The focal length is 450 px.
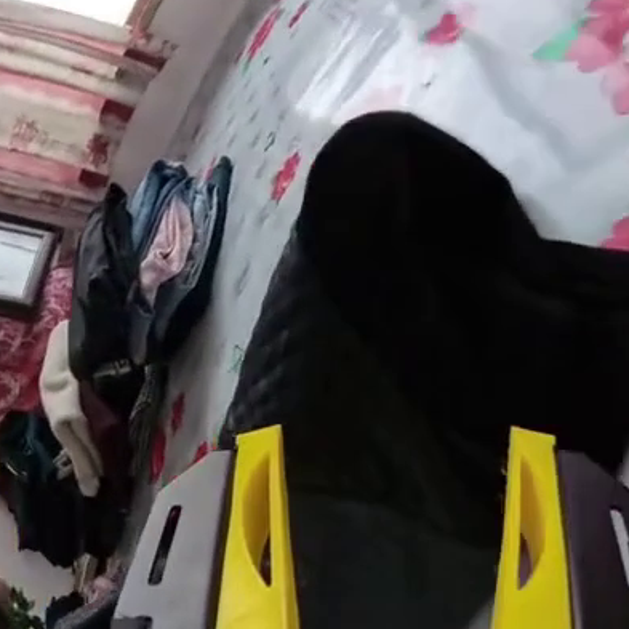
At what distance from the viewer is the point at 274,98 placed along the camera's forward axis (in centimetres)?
82.5

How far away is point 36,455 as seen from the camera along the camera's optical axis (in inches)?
34.74

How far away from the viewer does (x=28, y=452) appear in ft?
2.898

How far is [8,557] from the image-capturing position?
4.684ft

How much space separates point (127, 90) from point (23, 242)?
0.875m

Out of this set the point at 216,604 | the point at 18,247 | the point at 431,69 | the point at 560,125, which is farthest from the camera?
the point at 18,247

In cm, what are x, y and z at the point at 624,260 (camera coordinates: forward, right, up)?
(18.3, 14.3, 3.4)

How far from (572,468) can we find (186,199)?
0.821 m

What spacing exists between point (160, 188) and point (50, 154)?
1135mm

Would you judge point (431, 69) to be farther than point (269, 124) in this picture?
No

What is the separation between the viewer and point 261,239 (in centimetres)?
63.1

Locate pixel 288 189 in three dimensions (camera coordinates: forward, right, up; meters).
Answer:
(0.603, -0.035, 0.166)

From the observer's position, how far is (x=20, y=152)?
151.9 cm

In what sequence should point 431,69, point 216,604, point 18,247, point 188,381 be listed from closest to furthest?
point 216,604 < point 431,69 < point 188,381 < point 18,247

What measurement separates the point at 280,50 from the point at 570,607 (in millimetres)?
1086

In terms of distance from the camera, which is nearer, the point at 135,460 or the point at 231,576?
the point at 231,576

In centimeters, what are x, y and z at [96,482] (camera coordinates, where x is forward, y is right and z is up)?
(90.1, -49.6, -34.3)

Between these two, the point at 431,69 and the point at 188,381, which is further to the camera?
the point at 188,381

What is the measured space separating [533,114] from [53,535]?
1196mm

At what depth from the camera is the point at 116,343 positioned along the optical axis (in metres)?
0.699

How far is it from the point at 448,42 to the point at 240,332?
1.352ft

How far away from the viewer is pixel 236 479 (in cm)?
9.5

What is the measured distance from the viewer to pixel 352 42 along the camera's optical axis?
1.983ft
